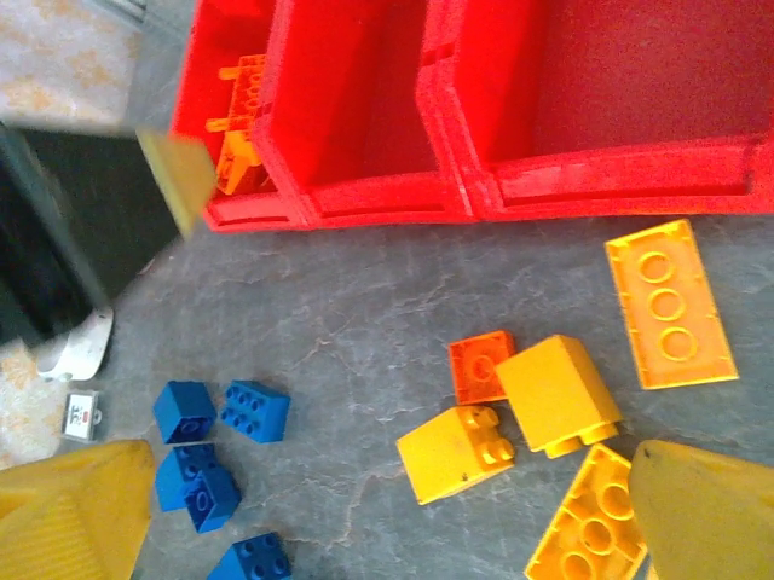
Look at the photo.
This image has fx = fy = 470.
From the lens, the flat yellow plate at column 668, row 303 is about 19 centimetres away.
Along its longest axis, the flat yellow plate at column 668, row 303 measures 6 centimetres.
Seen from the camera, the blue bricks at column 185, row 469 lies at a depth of 35 centimetres.
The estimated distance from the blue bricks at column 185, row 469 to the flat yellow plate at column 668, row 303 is 34 centimetres.
